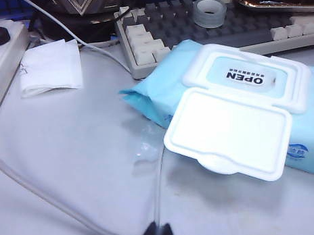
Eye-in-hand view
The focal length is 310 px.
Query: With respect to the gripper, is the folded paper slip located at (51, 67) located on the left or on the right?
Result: left
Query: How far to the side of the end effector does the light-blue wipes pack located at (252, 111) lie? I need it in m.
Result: right by 0.057
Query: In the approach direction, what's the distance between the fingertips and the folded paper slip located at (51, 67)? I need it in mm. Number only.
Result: 261
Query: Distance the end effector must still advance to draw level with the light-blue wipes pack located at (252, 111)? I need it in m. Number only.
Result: 0.143
